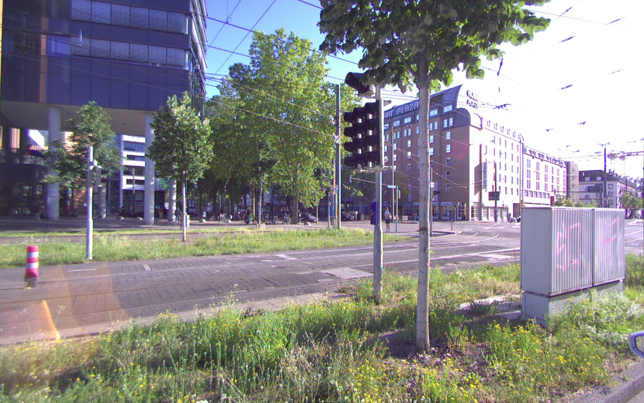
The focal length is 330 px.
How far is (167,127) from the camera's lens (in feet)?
45.9

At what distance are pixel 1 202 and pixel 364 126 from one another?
36.8m

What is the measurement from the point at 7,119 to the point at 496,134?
86.1m

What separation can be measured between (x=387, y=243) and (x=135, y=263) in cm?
1051

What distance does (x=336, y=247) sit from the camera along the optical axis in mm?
14203

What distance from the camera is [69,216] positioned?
30844 millimetres

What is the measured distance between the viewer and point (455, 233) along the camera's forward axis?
75.1 ft

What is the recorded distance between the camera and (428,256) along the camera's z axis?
1167cm

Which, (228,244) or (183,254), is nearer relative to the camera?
(183,254)

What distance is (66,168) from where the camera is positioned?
68.2 ft

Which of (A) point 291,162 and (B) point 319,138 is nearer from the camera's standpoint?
(B) point 319,138

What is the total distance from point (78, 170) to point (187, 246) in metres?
14.5

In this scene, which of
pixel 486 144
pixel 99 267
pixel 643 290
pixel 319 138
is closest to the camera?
pixel 643 290

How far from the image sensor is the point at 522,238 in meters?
4.38

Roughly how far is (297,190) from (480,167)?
50511mm

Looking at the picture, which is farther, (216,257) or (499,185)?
(499,185)

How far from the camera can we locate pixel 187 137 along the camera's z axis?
15.3 meters

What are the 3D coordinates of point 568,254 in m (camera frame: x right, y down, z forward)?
(3.27, 0.64, 4.43)

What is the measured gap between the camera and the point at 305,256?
11.5 metres

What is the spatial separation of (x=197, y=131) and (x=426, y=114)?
12946 mm

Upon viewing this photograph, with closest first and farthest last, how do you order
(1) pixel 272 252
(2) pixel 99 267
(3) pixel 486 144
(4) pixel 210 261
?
1. (2) pixel 99 267
2. (4) pixel 210 261
3. (1) pixel 272 252
4. (3) pixel 486 144

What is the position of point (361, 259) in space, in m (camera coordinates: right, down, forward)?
(1.19, 1.70, 10.53)

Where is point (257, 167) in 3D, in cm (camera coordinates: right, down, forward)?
(-556, -289, 2746)
